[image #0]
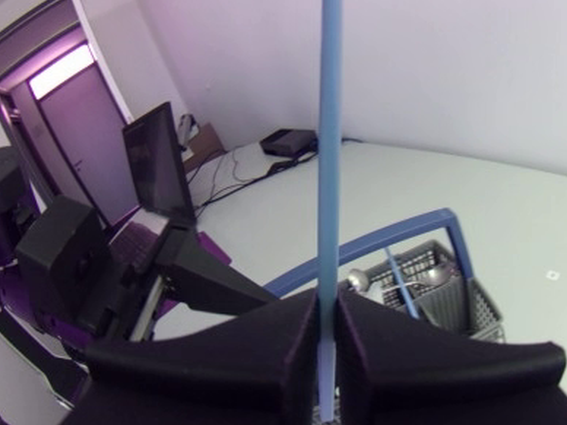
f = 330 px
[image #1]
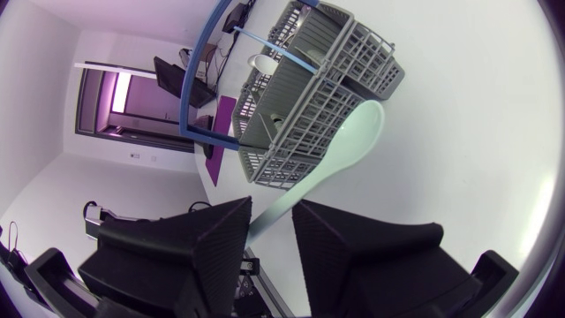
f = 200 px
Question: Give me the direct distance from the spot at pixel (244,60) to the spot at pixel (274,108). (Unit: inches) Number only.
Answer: 21.2

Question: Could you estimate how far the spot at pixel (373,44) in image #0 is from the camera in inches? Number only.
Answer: 29.0

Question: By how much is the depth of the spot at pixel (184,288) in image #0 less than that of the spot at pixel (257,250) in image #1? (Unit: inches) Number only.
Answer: 9.5

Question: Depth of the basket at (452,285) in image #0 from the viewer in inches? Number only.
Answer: 12.1

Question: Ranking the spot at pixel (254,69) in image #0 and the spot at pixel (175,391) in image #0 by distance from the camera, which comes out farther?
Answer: spot at pixel (254,69) in image #0

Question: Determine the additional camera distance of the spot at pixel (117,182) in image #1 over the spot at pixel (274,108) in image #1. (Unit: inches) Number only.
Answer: 66.4

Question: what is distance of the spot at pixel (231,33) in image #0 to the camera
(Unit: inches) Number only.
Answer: 50.8

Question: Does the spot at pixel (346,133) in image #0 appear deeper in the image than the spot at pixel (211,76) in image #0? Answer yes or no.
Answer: no

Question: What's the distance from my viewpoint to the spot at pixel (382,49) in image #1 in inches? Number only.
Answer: 6.3

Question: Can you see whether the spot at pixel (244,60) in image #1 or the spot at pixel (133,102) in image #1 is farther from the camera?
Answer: spot at pixel (133,102) in image #1

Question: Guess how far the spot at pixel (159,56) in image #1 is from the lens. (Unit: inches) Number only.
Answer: 85.8

